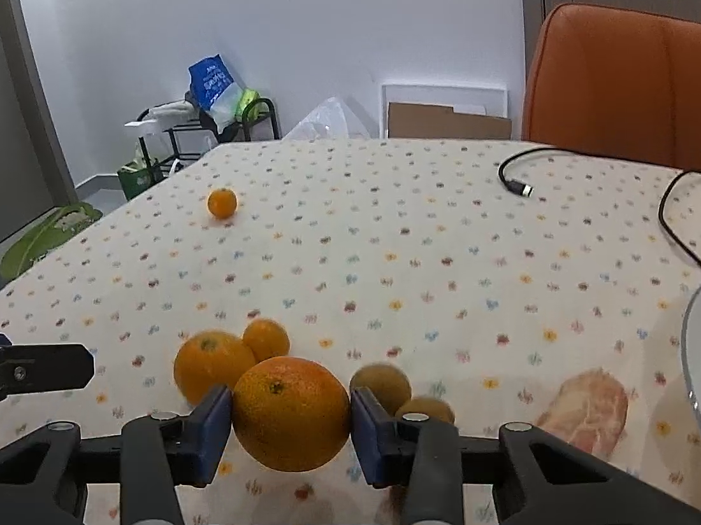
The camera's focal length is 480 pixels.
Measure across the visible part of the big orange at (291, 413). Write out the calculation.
True size ≈ 3.2 cm
Opposite edges: (291, 357), (291, 471)
Size in pixels = 471 − 357 = 114 px
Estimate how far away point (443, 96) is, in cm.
146.5
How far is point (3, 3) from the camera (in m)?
1.85
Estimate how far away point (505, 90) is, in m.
1.36
